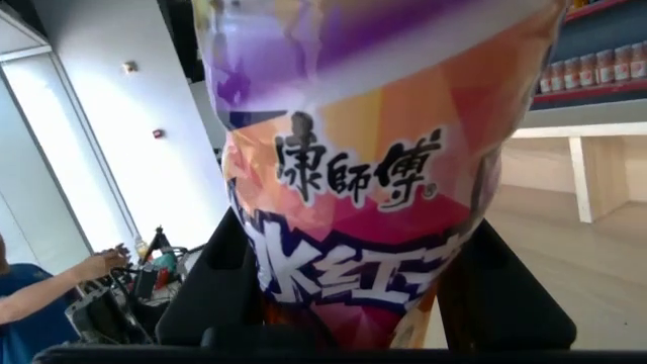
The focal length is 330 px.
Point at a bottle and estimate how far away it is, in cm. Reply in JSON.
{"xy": [587, 60], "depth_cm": 170.1}
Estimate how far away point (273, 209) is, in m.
0.063
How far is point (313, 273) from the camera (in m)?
0.070
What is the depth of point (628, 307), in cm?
37.7
